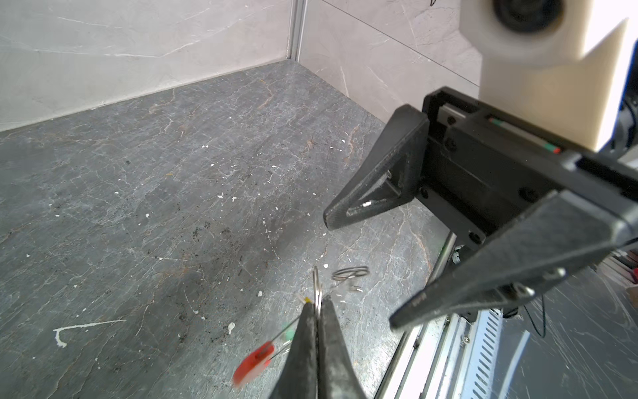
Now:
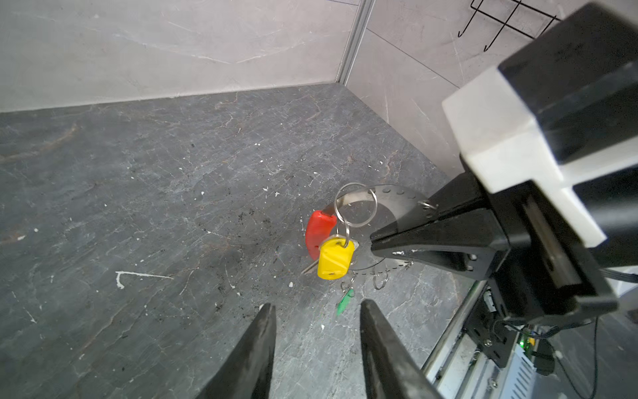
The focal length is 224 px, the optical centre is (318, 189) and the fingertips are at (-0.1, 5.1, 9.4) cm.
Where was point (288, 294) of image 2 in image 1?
[258, 305]
